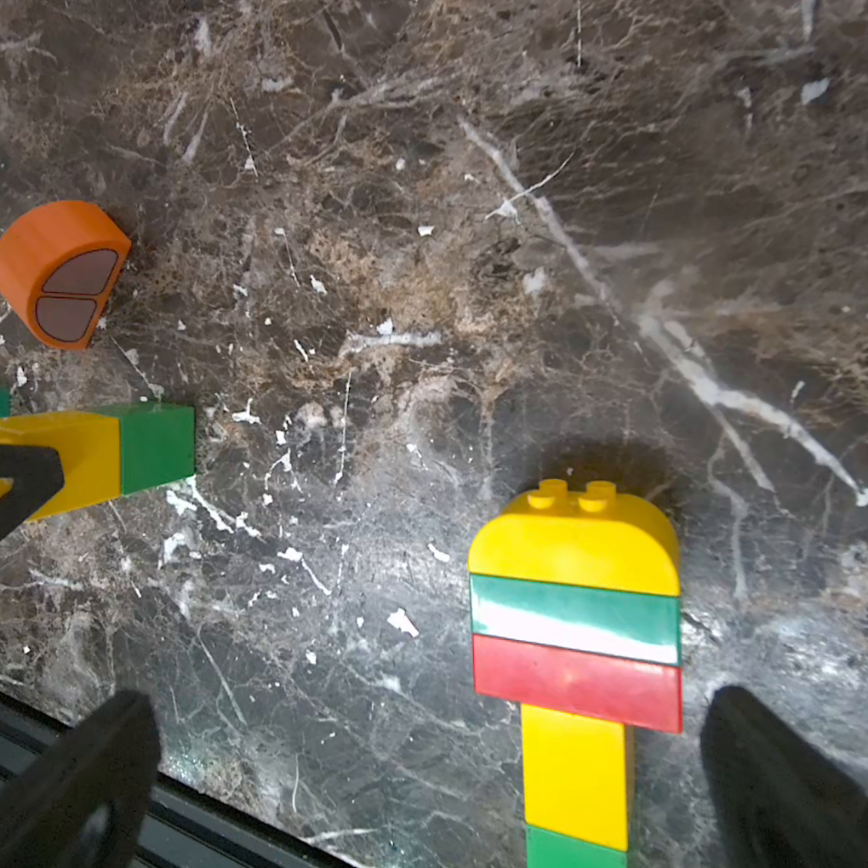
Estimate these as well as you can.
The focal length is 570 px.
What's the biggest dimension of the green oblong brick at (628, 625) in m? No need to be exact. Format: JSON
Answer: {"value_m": 0.06}
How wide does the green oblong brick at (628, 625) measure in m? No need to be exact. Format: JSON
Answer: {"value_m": 0.02}
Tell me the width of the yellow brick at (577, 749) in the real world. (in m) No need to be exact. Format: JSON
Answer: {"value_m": 0.03}
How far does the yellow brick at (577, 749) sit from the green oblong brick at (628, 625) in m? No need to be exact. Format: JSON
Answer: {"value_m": 0.04}
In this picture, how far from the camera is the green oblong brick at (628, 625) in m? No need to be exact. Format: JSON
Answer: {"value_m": 0.17}
